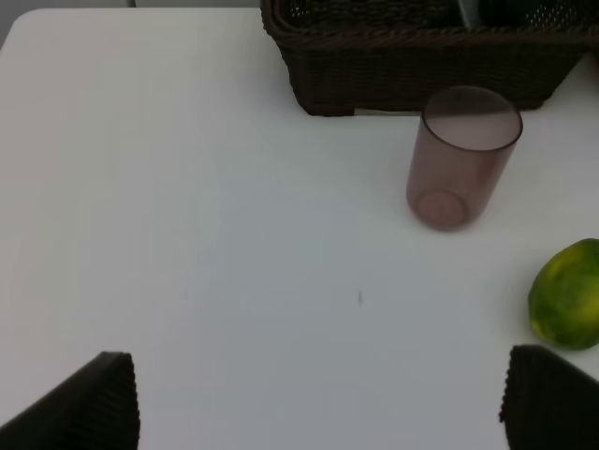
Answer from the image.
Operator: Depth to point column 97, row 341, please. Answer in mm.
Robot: 377 mm.
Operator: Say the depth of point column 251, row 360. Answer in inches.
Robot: 14.6 in.
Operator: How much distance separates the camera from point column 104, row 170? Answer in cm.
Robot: 47.5 cm.
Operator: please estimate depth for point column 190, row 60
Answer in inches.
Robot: 22.6 in.
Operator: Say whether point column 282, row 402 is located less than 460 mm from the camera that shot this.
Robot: Yep.
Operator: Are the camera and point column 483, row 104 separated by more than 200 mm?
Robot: Yep.
